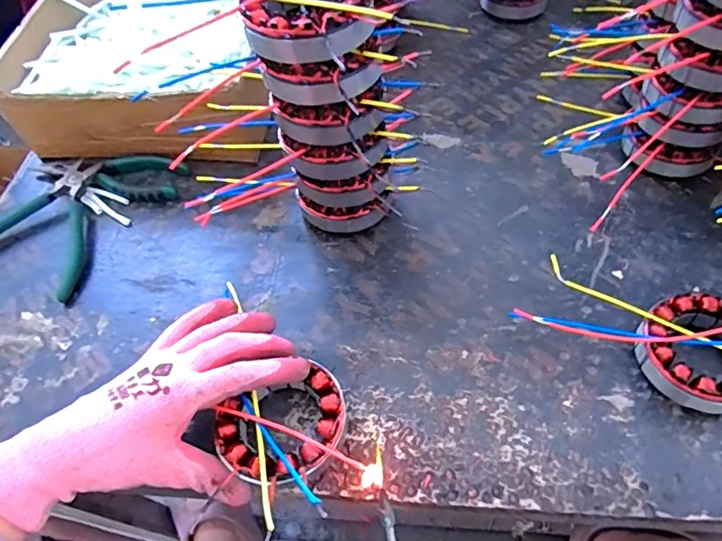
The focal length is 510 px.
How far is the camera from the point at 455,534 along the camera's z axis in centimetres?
67.4

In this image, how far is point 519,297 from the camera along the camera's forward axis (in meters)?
0.417

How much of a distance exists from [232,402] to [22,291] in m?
0.241

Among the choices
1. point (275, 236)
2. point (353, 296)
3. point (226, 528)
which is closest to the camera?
point (353, 296)

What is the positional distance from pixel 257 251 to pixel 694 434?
377mm

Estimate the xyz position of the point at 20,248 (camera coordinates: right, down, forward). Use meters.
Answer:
(-0.312, -0.021, 0.498)

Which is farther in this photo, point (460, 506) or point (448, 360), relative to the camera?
point (448, 360)

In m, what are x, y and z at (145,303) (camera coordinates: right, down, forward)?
(-0.179, 0.028, 0.445)

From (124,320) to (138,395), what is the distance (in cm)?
14.0

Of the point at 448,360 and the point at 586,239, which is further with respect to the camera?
the point at 586,239

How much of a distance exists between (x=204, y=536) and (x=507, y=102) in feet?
2.070

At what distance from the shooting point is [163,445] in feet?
1.040

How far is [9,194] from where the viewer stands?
1.716ft

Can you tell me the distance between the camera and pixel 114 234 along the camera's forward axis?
493 millimetres

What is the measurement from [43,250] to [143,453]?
0.271 m

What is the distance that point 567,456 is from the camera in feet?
1.115

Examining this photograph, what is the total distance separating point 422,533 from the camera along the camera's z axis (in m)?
0.685

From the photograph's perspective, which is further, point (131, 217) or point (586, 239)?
point (131, 217)

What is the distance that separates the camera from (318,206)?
18.09 inches

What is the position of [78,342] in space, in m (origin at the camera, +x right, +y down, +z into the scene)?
(-0.226, 0.058, 0.430)

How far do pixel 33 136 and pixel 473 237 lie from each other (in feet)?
1.463

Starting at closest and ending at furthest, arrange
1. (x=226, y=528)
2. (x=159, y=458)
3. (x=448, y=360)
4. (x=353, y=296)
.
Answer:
(x=159, y=458)
(x=448, y=360)
(x=353, y=296)
(x=226, y=528)

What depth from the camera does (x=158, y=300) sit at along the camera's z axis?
0.445 meters
